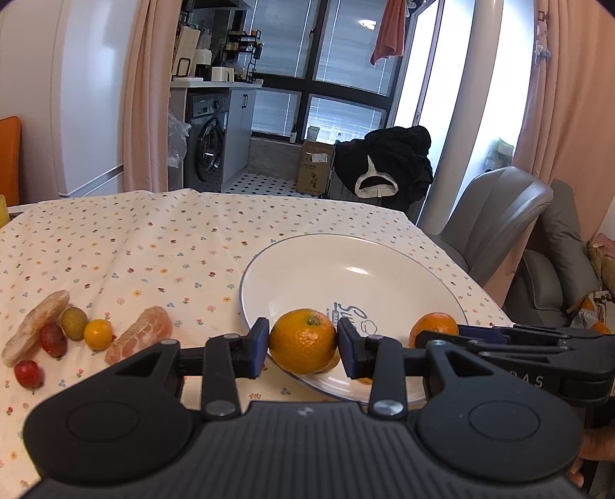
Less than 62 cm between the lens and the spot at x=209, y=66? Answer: No
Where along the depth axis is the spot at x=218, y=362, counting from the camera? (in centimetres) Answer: ~8.3 cm
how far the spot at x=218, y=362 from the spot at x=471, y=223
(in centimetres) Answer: ~122.6 cm
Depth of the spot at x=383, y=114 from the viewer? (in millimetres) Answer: ~2401 mm
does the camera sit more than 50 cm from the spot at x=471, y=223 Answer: Yes
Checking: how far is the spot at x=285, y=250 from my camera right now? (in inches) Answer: ~11.2 in
